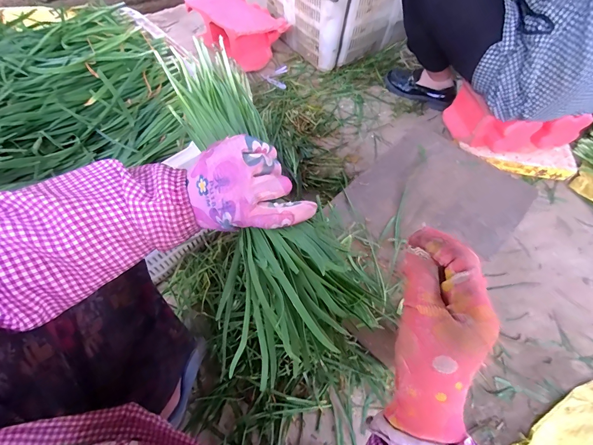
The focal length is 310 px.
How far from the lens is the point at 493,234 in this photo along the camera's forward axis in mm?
566

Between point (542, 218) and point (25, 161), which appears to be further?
point (542, 218)

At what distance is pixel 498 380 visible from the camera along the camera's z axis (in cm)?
65.2

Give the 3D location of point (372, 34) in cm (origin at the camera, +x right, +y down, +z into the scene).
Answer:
(27.3, -67.4, 110.4)

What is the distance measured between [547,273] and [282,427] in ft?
2.369

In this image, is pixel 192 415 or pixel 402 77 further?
pixel 402 77

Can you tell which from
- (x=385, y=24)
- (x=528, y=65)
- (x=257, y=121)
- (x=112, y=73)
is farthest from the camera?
(x=385, y=24)

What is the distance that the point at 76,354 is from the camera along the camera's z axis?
0.325m

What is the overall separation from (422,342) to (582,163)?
3.511 feet

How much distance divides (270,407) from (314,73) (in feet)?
3.499

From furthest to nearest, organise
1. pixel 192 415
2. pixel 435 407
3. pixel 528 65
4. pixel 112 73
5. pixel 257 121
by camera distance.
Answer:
pixel 528 65
pixel 192 415
pixel 112 73
pixel 257 121
pixel 435 407

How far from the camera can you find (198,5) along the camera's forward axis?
3.664 ft

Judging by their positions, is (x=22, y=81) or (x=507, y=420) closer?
(x=22, y=81)

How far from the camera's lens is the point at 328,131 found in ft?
3.272

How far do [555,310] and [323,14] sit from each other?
3.376 feet

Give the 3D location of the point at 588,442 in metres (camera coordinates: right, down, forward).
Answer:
(0.565, 0.425, 0.595)

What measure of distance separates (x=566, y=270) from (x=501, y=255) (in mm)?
158

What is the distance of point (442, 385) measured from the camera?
0.673 ft

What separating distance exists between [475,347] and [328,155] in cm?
80.1

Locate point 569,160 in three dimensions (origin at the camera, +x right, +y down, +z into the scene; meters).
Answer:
(0.783, -0.176, 0.881)

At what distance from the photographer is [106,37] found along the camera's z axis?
1.681 feet

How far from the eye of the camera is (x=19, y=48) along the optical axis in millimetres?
502

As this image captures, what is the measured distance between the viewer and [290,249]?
0.291 m
